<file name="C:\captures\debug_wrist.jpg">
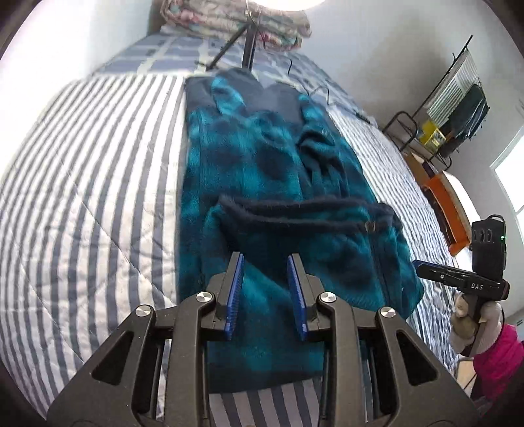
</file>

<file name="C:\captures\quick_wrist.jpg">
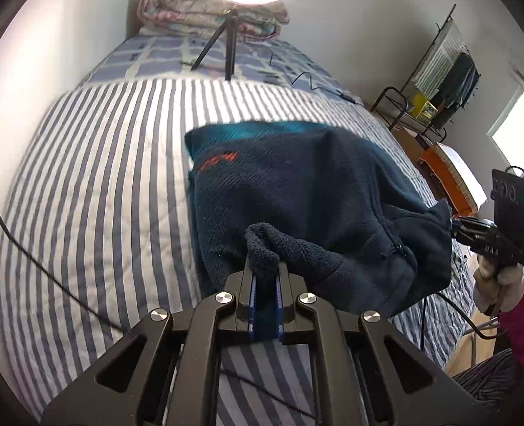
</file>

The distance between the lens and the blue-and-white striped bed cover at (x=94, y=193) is 7.4 in.
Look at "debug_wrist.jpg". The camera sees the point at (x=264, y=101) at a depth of 13.0 in.
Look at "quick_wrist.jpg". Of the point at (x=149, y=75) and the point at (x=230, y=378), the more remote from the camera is the point at (x=149, y=75).
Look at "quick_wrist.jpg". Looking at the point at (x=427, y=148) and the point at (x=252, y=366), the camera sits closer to the point at (x=252, y=366).
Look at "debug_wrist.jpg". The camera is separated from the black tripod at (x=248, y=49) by 15.4 in.
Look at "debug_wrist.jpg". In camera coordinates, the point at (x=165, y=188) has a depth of 8.1 in.
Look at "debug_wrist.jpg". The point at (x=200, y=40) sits 24.0 in from the camera.
